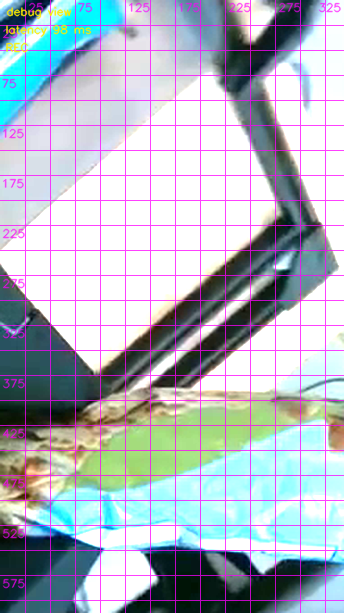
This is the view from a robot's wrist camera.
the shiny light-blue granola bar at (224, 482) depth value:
83 mm
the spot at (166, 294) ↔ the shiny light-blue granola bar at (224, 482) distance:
396 mm
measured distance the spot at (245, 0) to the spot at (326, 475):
351 mm
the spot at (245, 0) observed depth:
373 mm
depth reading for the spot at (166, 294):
477 mm
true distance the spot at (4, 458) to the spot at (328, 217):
452 mm
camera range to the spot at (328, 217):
500 mm
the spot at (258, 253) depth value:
482 mm
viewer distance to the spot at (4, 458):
86 mm
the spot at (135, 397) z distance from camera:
95 mm
